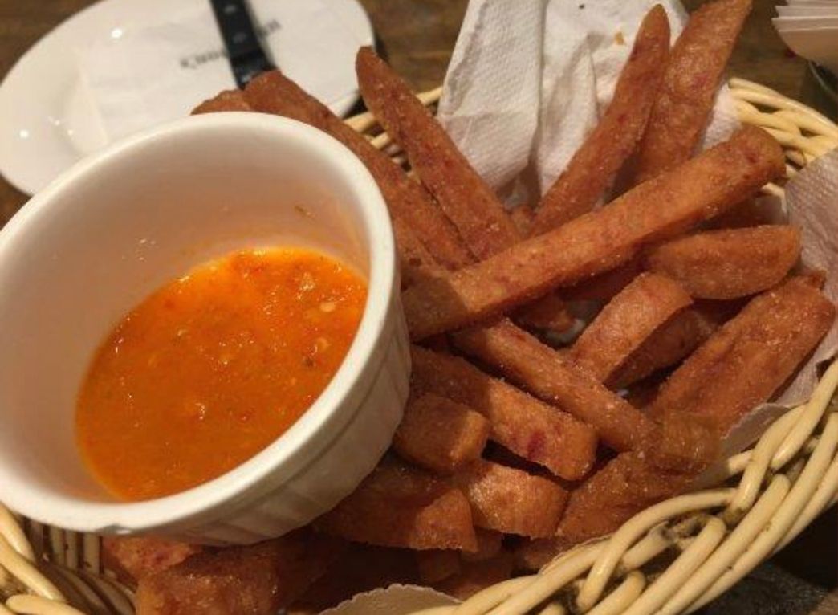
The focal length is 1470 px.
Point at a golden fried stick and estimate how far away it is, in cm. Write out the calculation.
Pixel: (596, 237)
Endpoints: (408, 324), (781, 150)
Size in the image = sqrt((781 - 408)^2 + (324 - 150)^2) = 412 px
True size: about 8.5 cm
Depth = focal length * true size / size in the image = 1470 * 8.5 / 412 = 30.3 cm
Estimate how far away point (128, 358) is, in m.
0.301
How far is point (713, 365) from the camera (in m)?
0.304
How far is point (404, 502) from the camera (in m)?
0.284
